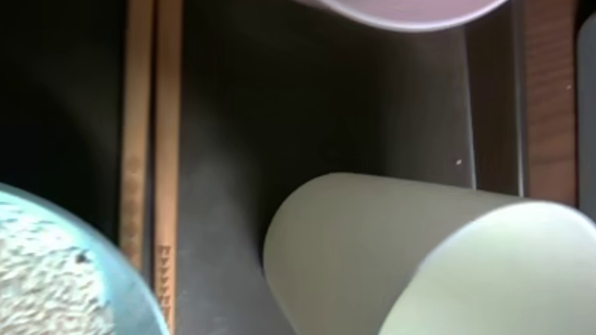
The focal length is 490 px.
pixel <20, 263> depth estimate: 136mm.
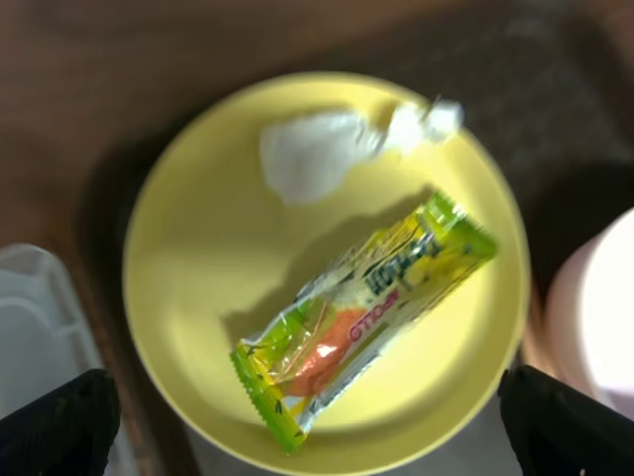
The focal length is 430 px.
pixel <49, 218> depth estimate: 219mm.
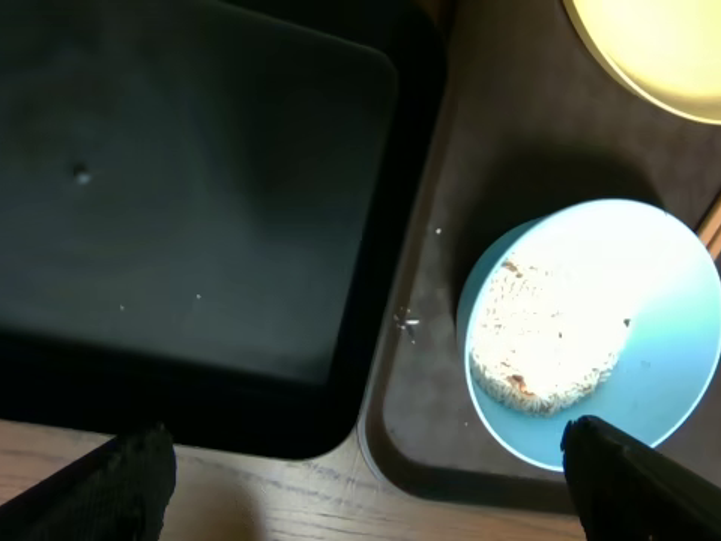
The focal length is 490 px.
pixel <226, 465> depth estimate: 244mm.
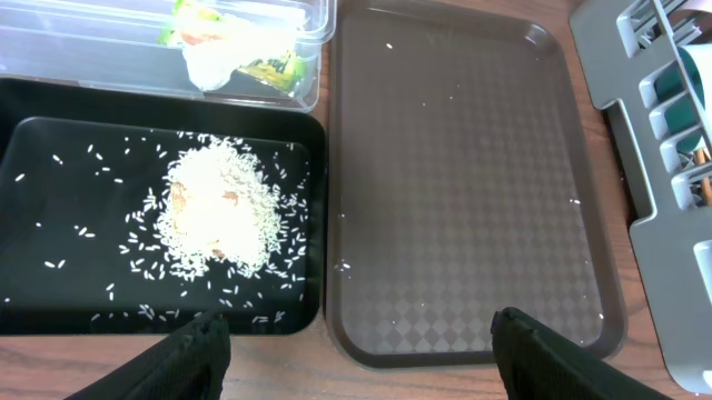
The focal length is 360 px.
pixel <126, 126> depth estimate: 323mm.
